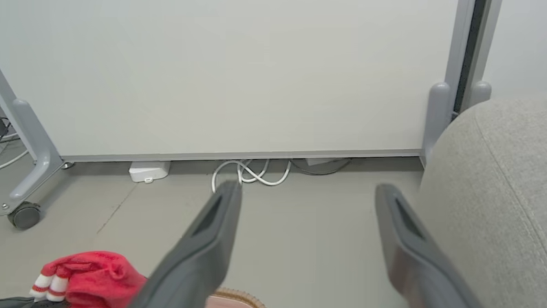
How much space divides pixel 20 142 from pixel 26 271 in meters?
0.653

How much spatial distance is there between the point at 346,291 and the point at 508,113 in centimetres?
38.5

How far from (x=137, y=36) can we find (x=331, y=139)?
448 millimetres

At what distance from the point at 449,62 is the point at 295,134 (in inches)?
13.88

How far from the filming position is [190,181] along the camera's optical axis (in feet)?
2.901

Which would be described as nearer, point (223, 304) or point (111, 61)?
point (223, 304)

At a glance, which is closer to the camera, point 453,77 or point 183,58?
point 453,77

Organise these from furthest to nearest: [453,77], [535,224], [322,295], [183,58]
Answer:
[183,58] > [453,77] > [322,295] > [535,224]

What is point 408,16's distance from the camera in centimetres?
59.3

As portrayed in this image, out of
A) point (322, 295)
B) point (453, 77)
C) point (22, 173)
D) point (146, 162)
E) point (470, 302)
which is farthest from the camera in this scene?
point (22, 173)

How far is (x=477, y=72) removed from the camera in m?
0.627

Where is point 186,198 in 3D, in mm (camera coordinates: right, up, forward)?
(-212, -108, 835)

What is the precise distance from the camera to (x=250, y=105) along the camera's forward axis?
2.455 ft

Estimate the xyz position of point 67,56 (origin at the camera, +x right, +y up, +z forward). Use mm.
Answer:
(-429, 203, 750)

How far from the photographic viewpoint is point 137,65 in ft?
2.421

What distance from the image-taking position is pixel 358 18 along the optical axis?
0.611 meters

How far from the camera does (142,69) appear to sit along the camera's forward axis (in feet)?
2.433

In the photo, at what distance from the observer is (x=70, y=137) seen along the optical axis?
88.2 cm

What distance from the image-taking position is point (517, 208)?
24.3 cm

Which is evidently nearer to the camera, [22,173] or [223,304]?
[223,304]

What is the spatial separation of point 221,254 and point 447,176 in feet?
1.125

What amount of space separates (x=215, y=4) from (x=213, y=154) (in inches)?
13.57

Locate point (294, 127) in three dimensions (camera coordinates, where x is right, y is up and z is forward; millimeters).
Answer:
(47, 60, 764)
